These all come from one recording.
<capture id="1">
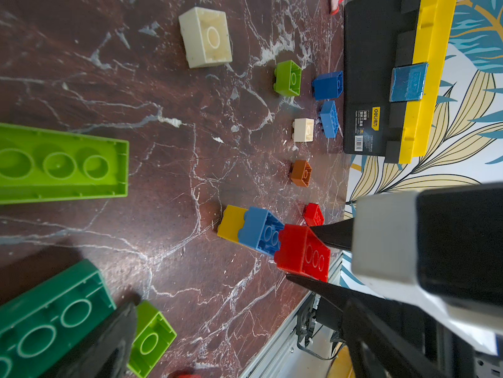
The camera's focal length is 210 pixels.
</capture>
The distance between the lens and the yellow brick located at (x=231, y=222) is twenty-one centimetres.
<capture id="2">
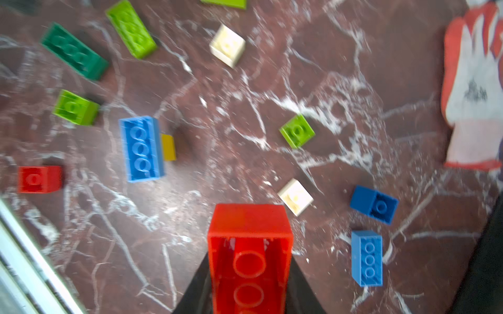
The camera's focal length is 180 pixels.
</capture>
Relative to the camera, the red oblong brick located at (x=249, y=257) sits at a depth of seven centimetres.
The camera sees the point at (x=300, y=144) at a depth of twenty-four centimetres.
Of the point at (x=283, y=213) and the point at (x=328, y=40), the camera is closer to the point at (x=283, y=213).
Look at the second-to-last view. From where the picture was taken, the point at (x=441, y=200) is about seven centimetres away.
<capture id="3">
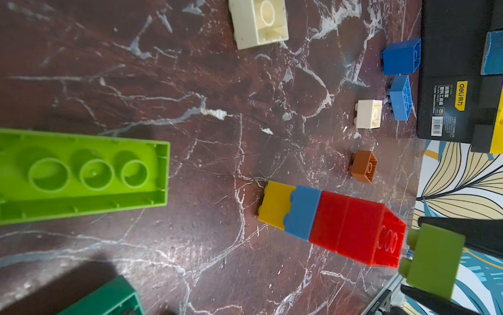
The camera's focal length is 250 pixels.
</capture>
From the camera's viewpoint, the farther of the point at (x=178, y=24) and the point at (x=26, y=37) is the point at (x=178, y=24).
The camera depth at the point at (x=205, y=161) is seventeen centimetres.
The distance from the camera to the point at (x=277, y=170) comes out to twenty-two centimetres.
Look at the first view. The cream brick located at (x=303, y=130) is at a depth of thirty-two centimetres.
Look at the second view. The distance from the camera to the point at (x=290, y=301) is seven centimetres.
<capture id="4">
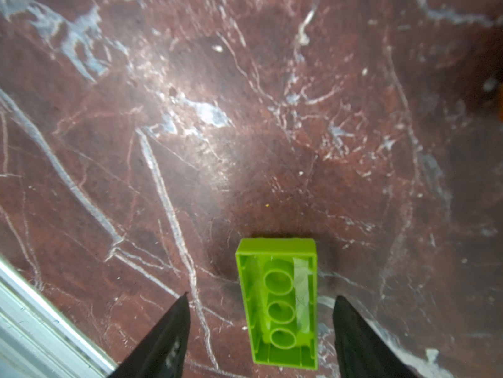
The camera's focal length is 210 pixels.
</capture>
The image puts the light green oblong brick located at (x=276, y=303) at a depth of ten centimetres.
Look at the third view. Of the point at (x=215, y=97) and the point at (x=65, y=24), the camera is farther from the point at (x=215, y=97).
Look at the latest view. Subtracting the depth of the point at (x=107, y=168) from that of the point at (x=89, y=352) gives six centimetres.
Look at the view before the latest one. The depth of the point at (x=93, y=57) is twelve centimetres.
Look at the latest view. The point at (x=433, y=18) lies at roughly six centimetres from the camera.
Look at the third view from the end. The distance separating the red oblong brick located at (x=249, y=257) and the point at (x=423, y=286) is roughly thirty-seven centimetres.
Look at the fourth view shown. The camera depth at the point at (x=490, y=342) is nine centimetres.
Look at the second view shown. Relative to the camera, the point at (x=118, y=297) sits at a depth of twenty-five centimetres.
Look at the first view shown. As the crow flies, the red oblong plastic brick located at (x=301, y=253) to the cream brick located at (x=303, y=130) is twenty-two centimetres.
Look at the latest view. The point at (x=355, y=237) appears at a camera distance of nine centimetres.
